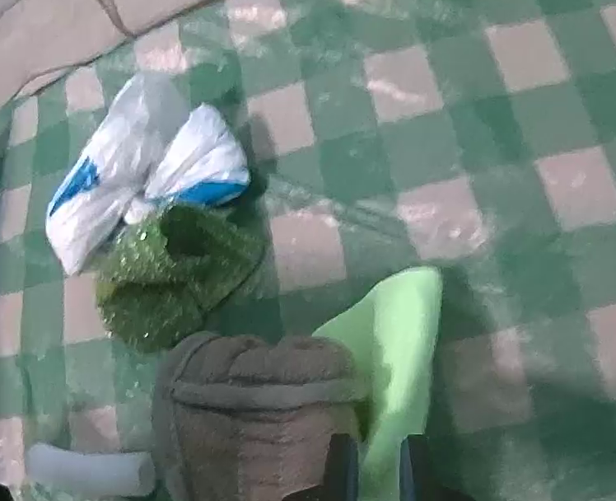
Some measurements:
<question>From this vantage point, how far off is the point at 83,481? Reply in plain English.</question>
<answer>Around 19.7 cm.</answer>
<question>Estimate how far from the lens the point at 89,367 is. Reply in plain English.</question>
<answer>23.1 cm.</answer>
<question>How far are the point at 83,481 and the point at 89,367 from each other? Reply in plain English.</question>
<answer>Estimated: 5.7 cm.</answer>
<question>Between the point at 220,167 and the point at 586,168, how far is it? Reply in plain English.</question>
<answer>My estimate is 15.2 cm.</answer>
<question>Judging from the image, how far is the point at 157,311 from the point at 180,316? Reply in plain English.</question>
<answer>The distance is about 1.1 cm.</answer>
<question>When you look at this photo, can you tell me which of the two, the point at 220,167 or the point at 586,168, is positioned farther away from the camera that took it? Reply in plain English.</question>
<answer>the point at 220,167</answer>
